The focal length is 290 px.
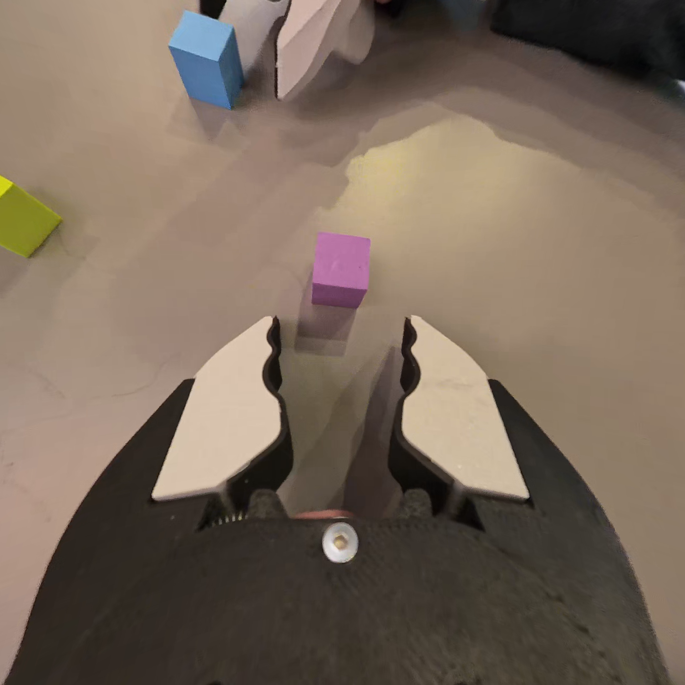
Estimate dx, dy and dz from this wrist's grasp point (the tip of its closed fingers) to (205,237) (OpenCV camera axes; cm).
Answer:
(-7.1, -4.4, 0.7)

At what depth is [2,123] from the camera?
14.7 centimetres

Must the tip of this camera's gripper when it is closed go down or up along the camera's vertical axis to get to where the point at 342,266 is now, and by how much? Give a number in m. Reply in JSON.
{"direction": "up", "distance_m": 0.023}

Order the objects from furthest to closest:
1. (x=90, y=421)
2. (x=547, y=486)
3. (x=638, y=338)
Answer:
1. (x=638, y=338)
2. (x=90, y=421)
3. (x=547, y=486)

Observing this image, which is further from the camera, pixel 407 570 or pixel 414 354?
pixel 414 354

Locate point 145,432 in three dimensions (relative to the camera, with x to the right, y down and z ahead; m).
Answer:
(-0.050, 0.023, 0.072)

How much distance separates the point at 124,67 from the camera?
163 millimetres

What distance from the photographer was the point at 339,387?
0.143 metres

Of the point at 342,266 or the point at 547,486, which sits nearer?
the point at 547,486

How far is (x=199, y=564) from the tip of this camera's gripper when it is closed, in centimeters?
10.9

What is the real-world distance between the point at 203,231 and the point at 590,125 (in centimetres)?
26.8

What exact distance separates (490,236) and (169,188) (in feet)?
0.597

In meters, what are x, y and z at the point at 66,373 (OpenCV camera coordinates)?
(-0.124, 0.014, 0.129)

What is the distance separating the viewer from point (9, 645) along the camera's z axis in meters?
0.108

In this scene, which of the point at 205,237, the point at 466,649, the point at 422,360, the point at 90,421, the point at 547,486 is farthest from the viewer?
the point at 205,237

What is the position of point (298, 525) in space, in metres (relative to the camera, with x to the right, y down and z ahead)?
(-0.008, 0.033, 0.052)

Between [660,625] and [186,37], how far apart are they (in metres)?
0.367

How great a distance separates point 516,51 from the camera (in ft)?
0.673

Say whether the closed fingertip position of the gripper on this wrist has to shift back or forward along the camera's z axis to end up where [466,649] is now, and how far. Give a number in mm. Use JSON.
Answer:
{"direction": "back", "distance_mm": 104}

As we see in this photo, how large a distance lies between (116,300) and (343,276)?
0.359 ft

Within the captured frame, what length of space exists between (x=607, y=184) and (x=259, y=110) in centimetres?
22.9

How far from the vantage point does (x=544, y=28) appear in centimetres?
19.7

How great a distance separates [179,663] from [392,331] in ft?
0.437

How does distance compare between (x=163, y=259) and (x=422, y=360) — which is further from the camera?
(x=163, y=259)

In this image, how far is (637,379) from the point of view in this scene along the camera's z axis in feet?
0.541

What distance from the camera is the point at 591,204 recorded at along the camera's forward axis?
0.186 meters

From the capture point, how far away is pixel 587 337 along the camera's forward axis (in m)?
0.167
